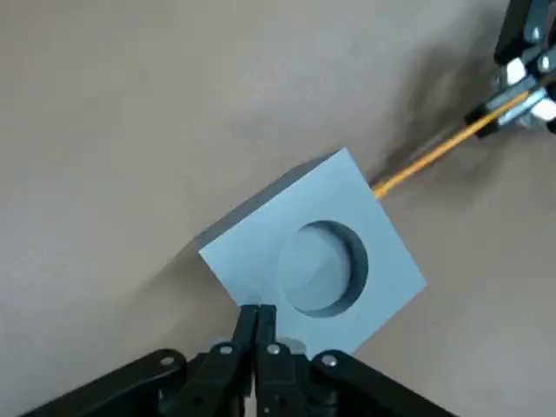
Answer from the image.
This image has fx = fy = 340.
the spot at 451,99 → the spot at 257,330 length (centimeters): 26
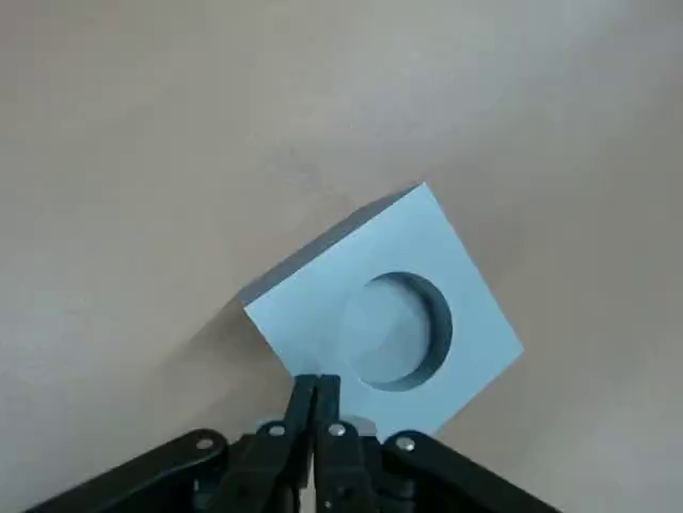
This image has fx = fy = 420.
the spot at 19,249 → the spot at 507,344 length (centimeters): 24
